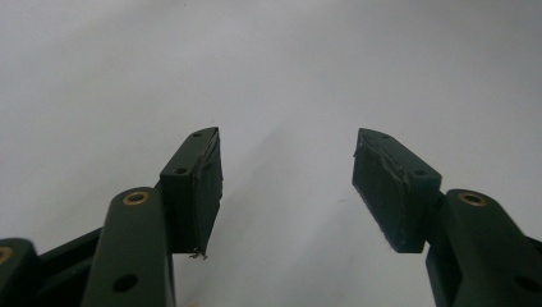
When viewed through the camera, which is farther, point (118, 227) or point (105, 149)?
point (105, 149)

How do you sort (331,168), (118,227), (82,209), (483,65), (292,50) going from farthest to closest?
(483,65) → (292,50) → (331,168) → (82,209) → (118,227)

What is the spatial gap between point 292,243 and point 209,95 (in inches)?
3.86

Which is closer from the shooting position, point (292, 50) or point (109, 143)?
point (109, 143)

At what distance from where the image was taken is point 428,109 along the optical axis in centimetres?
19.5

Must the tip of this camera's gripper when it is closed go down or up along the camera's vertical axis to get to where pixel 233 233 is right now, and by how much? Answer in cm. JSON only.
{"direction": "down", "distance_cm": 4.4}

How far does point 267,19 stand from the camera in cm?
20.4

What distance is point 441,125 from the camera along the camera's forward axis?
19.1cm

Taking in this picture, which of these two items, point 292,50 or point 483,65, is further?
point 483,65

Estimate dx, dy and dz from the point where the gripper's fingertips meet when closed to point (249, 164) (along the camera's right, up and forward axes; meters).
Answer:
(-0.016, -0.011, 0.046)

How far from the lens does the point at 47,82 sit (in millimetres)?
153

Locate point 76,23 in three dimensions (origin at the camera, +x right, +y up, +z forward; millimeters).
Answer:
(-122, 82, 173)

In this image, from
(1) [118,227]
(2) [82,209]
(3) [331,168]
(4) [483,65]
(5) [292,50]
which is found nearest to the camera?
(1) [118,227]

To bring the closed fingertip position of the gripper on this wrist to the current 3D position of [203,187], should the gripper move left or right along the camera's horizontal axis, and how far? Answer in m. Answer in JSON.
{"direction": "left", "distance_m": 0.025}

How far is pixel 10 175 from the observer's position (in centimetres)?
13.0

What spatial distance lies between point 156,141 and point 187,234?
86mm

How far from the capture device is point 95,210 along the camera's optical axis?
130 millimetres

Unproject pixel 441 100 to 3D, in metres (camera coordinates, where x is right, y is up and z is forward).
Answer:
(0.125, 0.039, 0.202)

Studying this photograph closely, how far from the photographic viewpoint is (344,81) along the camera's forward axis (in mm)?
192

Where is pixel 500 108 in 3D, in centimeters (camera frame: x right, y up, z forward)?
(17.5, 3.5, 21.0)

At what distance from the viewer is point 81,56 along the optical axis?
163 millimetres

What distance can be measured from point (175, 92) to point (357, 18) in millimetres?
157

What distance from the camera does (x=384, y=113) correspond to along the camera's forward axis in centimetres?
18.6

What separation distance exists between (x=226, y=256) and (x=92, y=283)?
0.087 m

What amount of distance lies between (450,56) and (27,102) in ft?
0.955

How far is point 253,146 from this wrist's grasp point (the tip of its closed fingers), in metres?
0.053

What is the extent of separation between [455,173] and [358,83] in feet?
0.281
